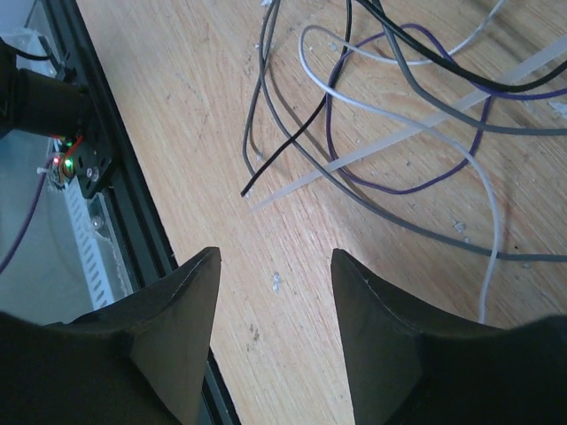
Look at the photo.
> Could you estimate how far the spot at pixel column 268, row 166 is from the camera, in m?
0.234m.
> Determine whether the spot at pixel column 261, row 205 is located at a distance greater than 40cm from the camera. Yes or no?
No.
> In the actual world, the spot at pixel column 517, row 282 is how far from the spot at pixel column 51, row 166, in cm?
46.0cm.
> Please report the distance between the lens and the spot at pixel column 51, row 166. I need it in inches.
15.9in.
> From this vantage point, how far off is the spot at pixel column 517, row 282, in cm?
14.6cm.
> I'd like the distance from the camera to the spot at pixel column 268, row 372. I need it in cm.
22.0cm.
